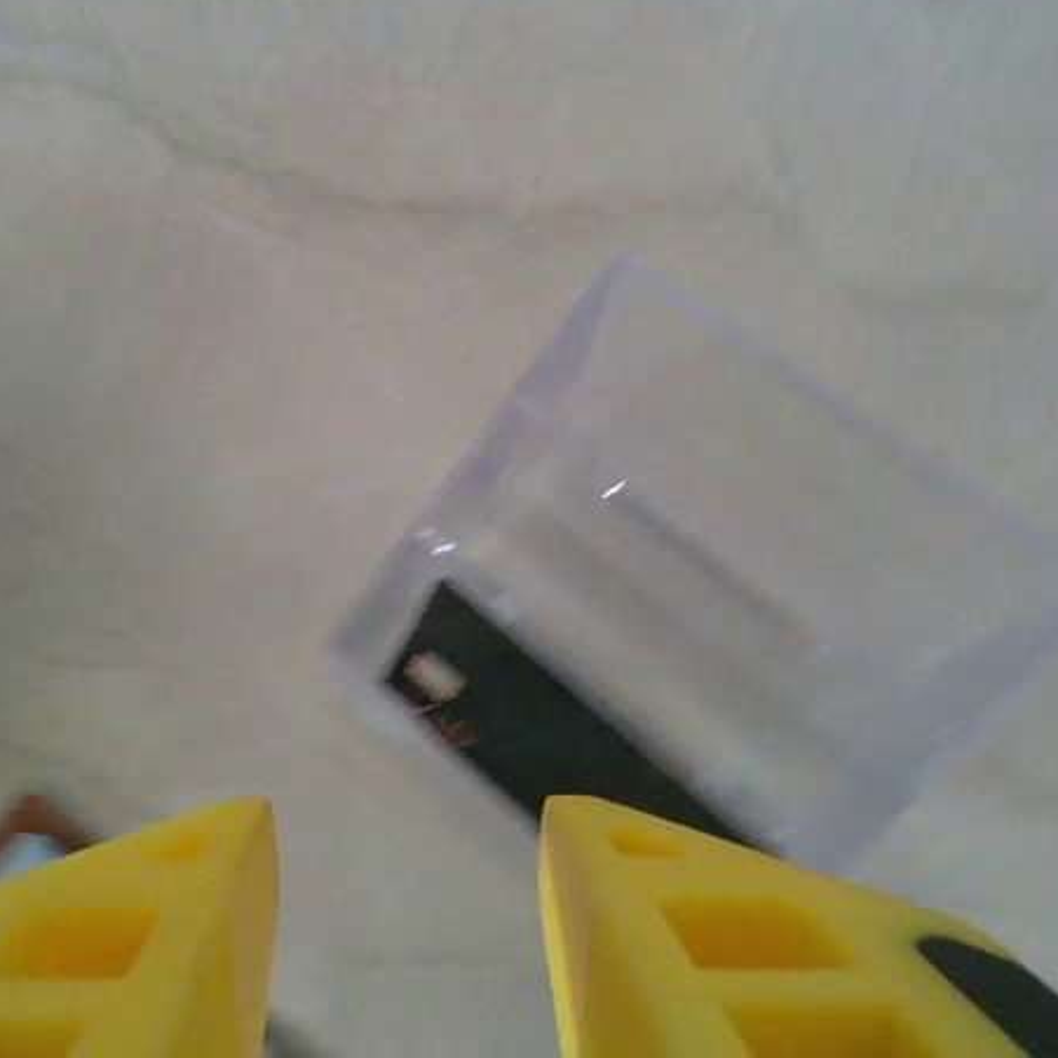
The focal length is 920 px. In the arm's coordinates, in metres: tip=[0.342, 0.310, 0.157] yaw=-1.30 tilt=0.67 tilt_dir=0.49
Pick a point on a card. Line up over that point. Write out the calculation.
Card: at (557, 711)
Spot straight below the gripper: (495, 755)
Error right in the image ≈ 0.014 m
Error up in the image ≈ 0.009 m
Image right, in the arm's axes = (cos(yaw), sin(yaw)) = (cos(-1.30), sin(-1.30)) = (0.267, -0.964)
Image up, in the arm's axes = (-sin(yaw), cos(yaw)) = (0.964, 0.267)
Move = error right × image right + error up × image up = 0.014 × (0.267, -0.964) + 0.009 × (0.964, 0.267) = (0.012, -0.011) m
Goal = tip + move = (0.342, 0.310) + (0.012, -0.011) = (0.354, 0.299) m
Distance to move = √(0.012² + (-0.011)²) = 0.016 m
Lined up before the move (within 0.02 m)? 0.016 < 0.02, so yes
